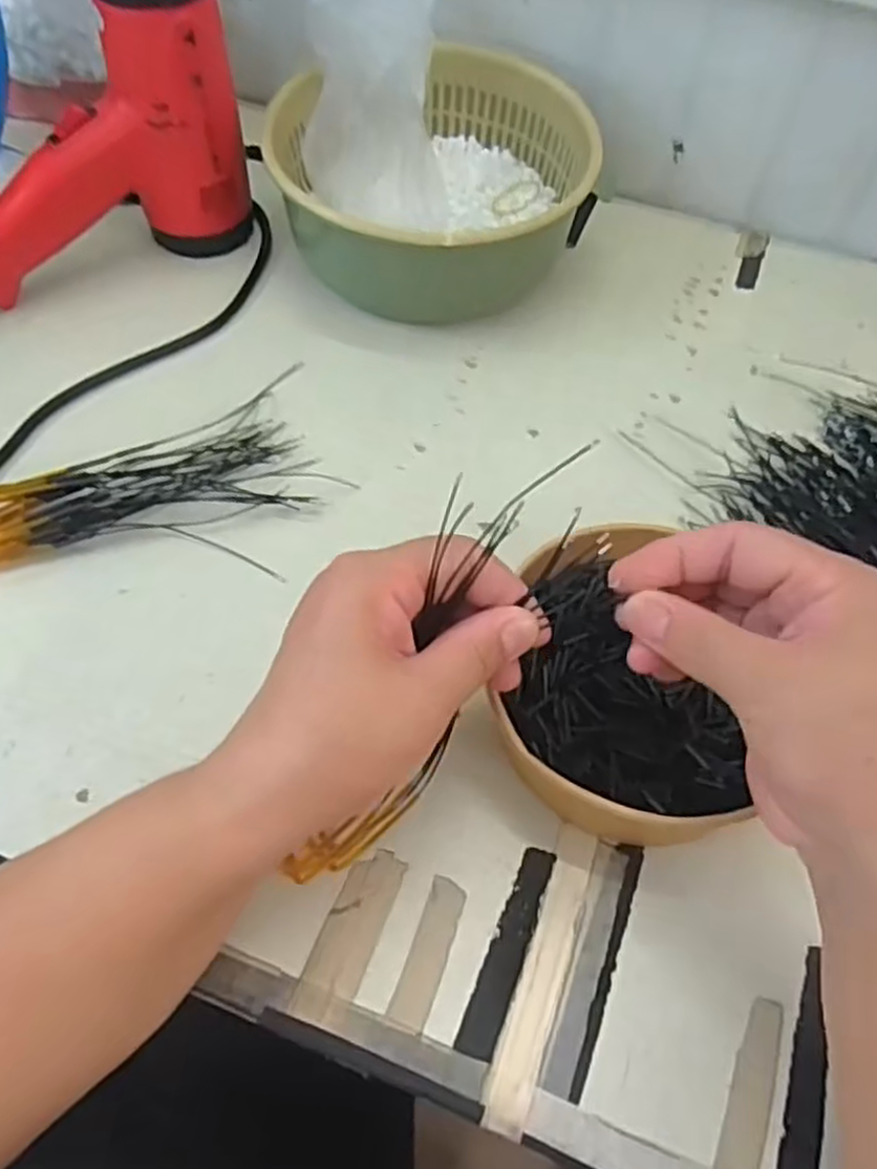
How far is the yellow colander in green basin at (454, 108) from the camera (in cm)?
52.8
